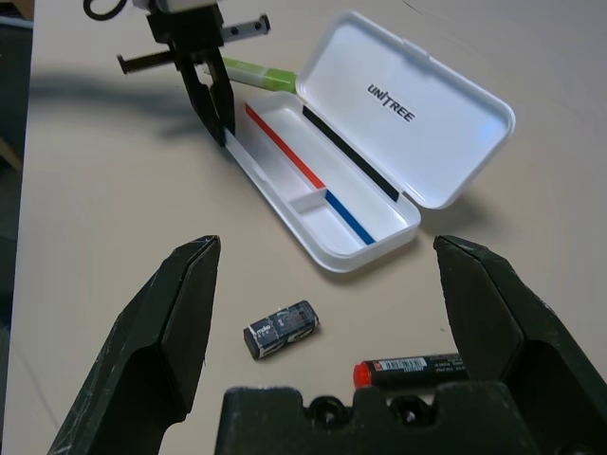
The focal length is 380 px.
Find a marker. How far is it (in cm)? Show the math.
Position in the image: (429, 370)
Opposite edges: (408, 358), (411, 387)
Span in pixels = √((411 - 408)² + (387 - 358)²) = 29 px
Real span ≈ 1.5 cm
Depth = focal length × real span / span in pixels = 380 × 1.5 / 29 = 19.7 cm
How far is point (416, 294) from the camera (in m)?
0.25
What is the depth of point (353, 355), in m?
0.21
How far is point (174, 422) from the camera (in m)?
0.09
